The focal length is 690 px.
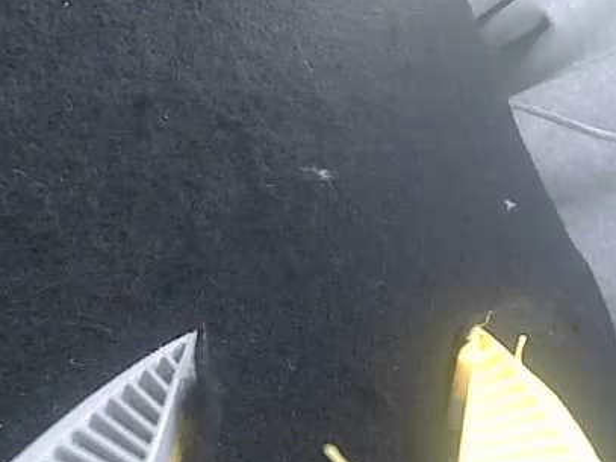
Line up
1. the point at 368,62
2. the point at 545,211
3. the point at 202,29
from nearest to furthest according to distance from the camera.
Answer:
the point at 202,29
the point at 368,62
the point at 545,211

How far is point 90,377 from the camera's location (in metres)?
0.17

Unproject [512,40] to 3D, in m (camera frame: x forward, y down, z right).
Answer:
(0.546, -0.148, 0.158)

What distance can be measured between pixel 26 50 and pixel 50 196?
0.04 meters

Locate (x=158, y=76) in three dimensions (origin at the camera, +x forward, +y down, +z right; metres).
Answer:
(0.222, -0.050, -0.048)

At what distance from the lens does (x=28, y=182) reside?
17.5cm

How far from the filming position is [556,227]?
0.42 meters

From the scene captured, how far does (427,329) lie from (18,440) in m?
0.18

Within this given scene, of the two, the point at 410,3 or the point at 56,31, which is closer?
the point at 56,31

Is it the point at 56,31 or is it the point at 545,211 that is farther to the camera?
the point at 545,211

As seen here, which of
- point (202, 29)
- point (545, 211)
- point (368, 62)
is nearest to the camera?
point (202, 29)

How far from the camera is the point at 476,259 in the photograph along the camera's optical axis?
33.9 cm

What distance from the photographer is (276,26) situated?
0.28m

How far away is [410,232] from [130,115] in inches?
5.59

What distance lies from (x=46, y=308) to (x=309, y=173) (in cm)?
12.3

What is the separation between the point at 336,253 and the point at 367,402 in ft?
0.18

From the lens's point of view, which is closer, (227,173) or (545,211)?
(227,173)

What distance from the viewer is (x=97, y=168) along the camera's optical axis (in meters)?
0.19

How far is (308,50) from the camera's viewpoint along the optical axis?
292 mm

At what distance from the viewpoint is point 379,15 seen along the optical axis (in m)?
0.35

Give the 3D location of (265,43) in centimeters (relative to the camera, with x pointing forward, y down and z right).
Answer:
(27.2, -7.4, -1.7)

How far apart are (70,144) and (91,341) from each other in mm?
55

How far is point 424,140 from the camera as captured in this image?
0.34 m
